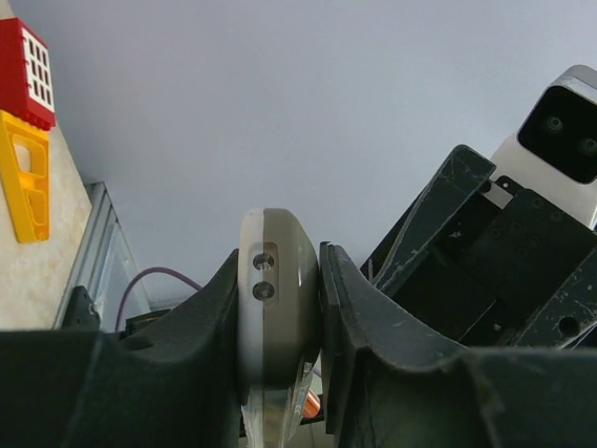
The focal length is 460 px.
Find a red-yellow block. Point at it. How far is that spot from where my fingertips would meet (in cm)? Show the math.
Where the fingertips would meet: at (289, 255), depth ≈ 14.9 cm
Red-yellow block: at (15, 133), depth ≈ 44.5 cm
Ahead = object depth - fingertip depth = 44.5 - 14.9 = 29.6 cm
Right of the fingertips ≈ -27.2 cm
Down from the fingertips ≈ -8.1 cm
Total distance = √(ahead² + right² + down²) = √(29.6² + (-27.2)² + (-8.1)²) = 41.0 cm
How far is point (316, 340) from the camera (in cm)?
11.3
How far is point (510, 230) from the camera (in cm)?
22.0
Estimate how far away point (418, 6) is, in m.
0.64
